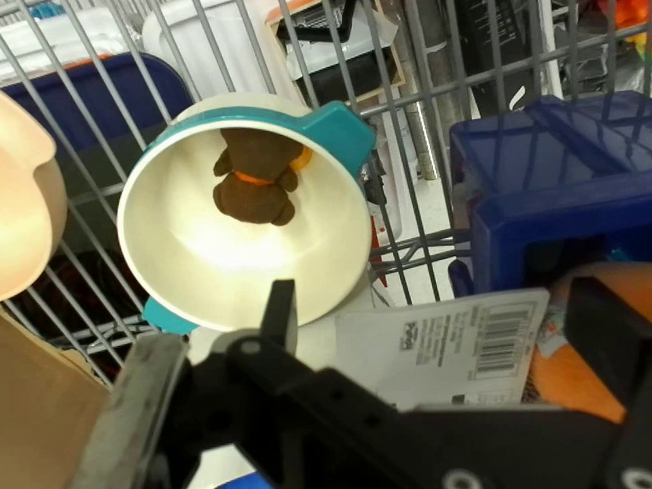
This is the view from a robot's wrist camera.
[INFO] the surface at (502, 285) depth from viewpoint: 0.174 m.
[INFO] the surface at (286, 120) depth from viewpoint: 0.224 m.
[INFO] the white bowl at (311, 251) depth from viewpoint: 0.290 m.
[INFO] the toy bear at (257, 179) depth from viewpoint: 0.261 m.
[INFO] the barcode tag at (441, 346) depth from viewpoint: 0.176 m.
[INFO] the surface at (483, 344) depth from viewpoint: 0.179 m.
